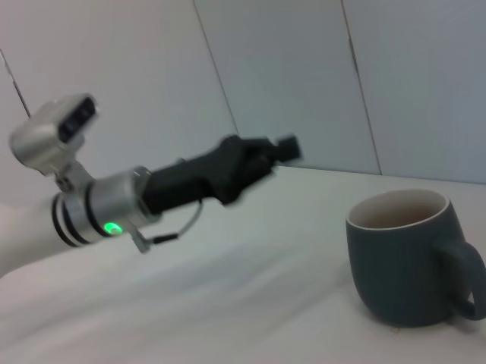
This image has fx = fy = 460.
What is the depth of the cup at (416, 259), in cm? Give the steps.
Physical span ≈ 11.2 cm
Edge pixels: (408, 189), (424, 325)
Span in the image = sqrt((424 - 408)^2 + (325 - 189)^2) = 137 px
Depth = focal length * physical span / span in the image = 460 * 11.2 / 137 = 37.6 cm
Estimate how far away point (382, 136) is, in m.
0.662
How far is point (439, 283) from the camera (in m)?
0.345
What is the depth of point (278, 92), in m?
0.819
